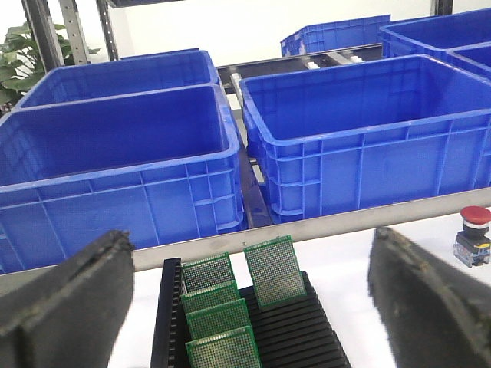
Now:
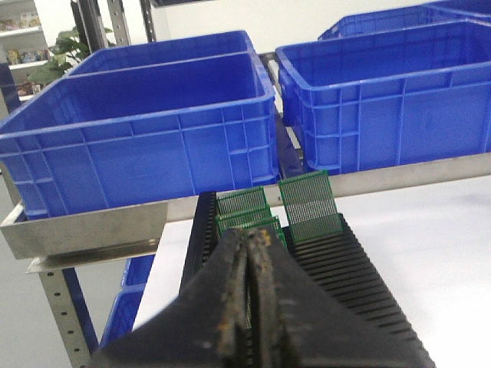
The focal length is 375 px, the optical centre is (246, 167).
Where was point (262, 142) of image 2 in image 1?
[227, 192]
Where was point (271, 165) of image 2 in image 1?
[236, 212]
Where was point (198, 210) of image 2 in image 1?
[163, 281]
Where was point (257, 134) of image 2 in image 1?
[222, 185]
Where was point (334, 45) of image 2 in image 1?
[296, 78]
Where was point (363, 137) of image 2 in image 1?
[325, 184]
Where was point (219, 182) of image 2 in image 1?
[184, 229]
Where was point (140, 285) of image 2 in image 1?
hidden
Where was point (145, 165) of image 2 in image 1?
[106, 219]
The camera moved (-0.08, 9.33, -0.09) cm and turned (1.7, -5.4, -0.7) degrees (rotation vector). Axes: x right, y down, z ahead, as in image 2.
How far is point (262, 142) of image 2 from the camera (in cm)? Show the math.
In image 1: (227, 192)
Lens distortion: small
With the camera's turn undone = (227, 192) rotated by (-1.7, 5.4, 0.7) degrees = (262, 203)
Parallax in y = 203 - 142 = 61 px
Pixels from centre = 203 - 167 = 36 px
Depth = (focal length · move down - pixels from centre · move ahead) / parallax = (375 · 9.33 - 36 · (-0.09)) / 61 = (3498.75 - (-3.24)) / 61 = 3501.99 / 61 = 57.4 cm
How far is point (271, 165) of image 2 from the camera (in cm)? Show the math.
In image 1: (236, 212)
Lens distortion: small
With the camera's turn undone = (236, 212) rotated by (-1.7, 5.4, 0.7) degrees = (271, 224)
Parallax in y = 224 - 165 = 59 px
Pixels from centre = 224 - 167 = 57 px
Depth = (focal length · move down - pixels from centre · move ahead) / parallax = (375 · 9.33 - 57 · (-0.09)) / 59 = (3498.75 - (-5.13)) / 59 = 3503.88 / 59 = 59.4 cm
